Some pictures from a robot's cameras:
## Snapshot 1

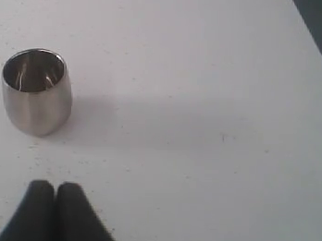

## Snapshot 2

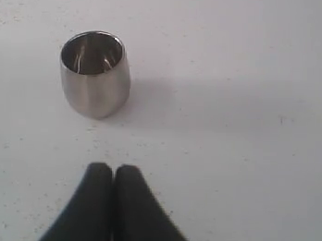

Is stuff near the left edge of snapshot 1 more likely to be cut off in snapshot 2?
no
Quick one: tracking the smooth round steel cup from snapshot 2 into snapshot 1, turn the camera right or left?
left
